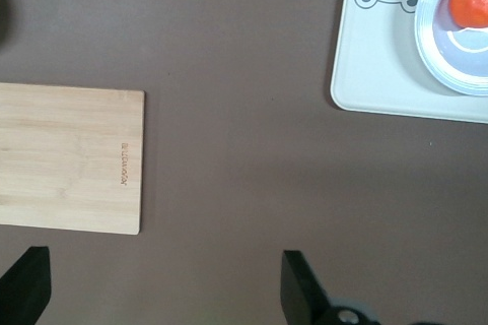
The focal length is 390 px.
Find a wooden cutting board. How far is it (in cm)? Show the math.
Location: (62, 146)
Edge pixels: (35, 225), (42, 85)
Span in pixels = sqrt((42 - 35)^2 + (225 - 85)^2) = 140 px
Actual span ≈ 23.6 cm
Distance from the camera = focal length * actual span / span in pixels = 390 * 23.6 / 140 = 65.7 cm
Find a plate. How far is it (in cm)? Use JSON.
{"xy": [468, 58], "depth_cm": 59.2}
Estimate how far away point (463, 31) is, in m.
0.58
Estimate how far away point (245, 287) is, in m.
0.68
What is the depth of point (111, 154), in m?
0.63
